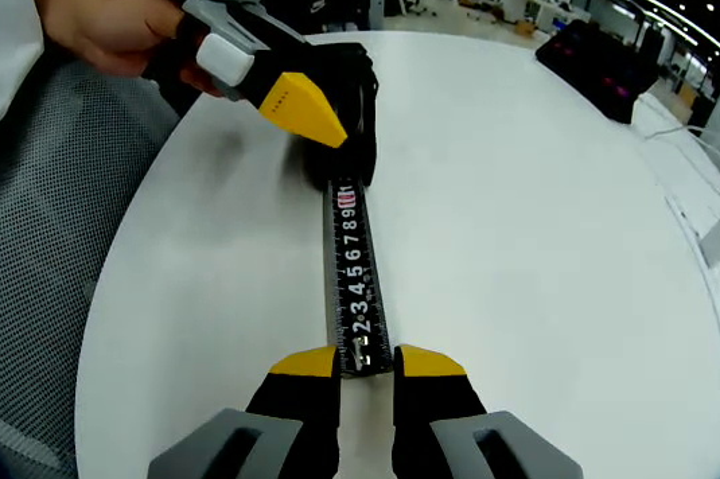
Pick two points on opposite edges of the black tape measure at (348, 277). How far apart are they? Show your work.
True span ≈ 2.5 cm
Opposite edges: (327, 281), (377, 272)
Span in the image = √((377 − 327)² + (281 − 272)²) = 51 px
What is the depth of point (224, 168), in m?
0.21
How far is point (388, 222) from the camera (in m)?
0.18
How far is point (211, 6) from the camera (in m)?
0.12
